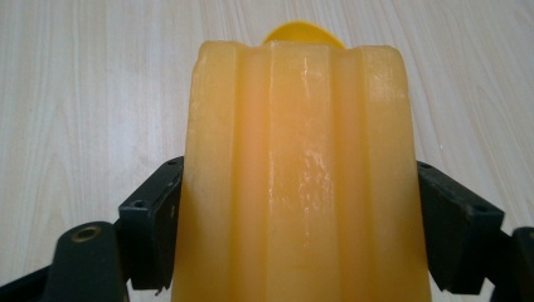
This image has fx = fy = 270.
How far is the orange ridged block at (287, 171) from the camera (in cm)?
7.8
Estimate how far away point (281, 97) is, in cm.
8.1
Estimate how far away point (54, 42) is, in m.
0.231
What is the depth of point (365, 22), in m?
0.254
